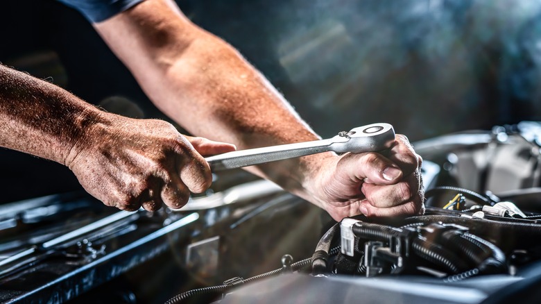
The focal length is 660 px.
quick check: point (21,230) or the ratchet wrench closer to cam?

I'd say the ratchet wrench.

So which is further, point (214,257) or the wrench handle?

Farther: point (214,257)

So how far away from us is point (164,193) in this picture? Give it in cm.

59.5 cm.

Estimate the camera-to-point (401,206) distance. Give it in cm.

Around 63.9 cm.

